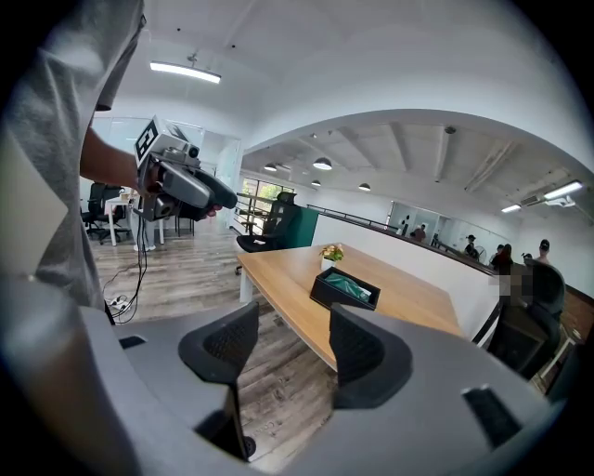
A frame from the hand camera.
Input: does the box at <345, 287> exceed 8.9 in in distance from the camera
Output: yes
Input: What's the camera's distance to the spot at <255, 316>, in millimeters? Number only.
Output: 85
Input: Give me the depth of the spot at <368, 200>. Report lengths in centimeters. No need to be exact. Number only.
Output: 583
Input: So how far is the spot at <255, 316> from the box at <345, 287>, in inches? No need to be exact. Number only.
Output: 16
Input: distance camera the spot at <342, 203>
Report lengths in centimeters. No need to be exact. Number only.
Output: 656
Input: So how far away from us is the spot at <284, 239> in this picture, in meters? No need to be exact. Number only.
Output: 1.93
